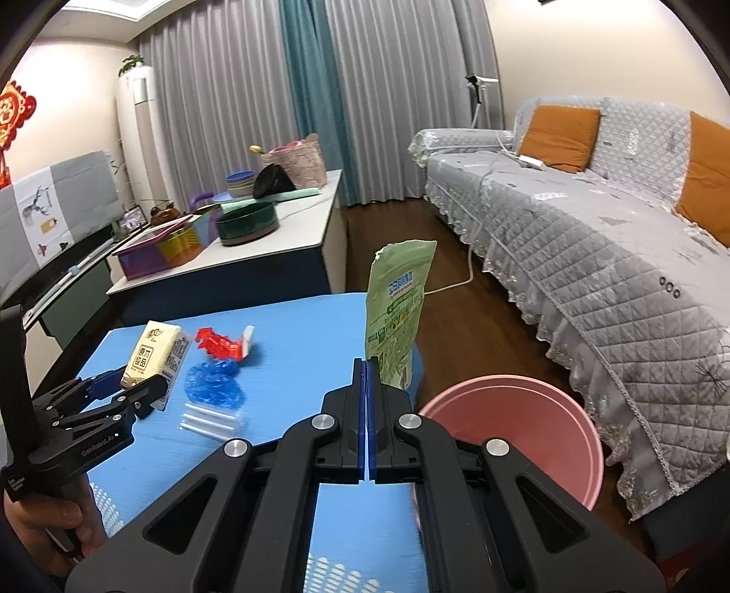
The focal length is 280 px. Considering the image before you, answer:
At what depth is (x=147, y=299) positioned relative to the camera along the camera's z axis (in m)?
0.497

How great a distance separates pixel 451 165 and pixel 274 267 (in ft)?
3.474

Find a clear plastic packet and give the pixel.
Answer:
(210, 421)

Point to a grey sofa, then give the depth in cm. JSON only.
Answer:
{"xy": [593, 255], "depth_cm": 40.8}

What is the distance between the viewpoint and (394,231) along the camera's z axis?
1.644m

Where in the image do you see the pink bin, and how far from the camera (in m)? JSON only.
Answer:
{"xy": [515, 429], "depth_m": 0.346}

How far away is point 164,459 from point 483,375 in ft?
2.349

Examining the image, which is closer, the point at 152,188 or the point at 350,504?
the point at 350,504

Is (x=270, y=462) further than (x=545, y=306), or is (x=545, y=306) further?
(x=545, y=306)

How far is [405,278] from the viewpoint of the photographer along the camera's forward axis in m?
0.134

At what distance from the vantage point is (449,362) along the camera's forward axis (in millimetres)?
738

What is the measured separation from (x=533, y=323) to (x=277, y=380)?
0.673m

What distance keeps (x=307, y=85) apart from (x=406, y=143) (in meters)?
0.918

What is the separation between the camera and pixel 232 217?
58.0 centimetres

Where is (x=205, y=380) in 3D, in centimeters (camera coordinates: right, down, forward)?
(-21.1, 10.7, 31.6)

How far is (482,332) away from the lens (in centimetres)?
81.5

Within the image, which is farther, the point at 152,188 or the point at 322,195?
the point at 152,188

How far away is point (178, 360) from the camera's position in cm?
19.2

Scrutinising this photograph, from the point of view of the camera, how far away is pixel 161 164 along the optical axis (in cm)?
154.4

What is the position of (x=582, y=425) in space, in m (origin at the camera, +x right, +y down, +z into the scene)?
(0.273, 0.158, 0.245)

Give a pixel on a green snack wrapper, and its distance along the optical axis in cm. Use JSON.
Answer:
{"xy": [397, 314], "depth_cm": 13.7}
